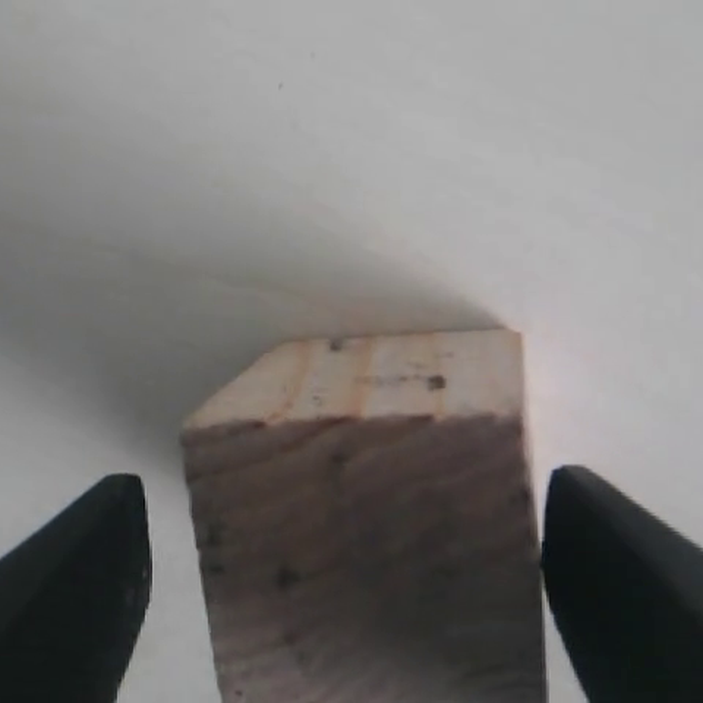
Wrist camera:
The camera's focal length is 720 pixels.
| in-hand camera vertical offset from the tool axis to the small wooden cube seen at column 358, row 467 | up: 2.0 centimeters |
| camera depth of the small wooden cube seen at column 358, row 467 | 9.9 centimeters |
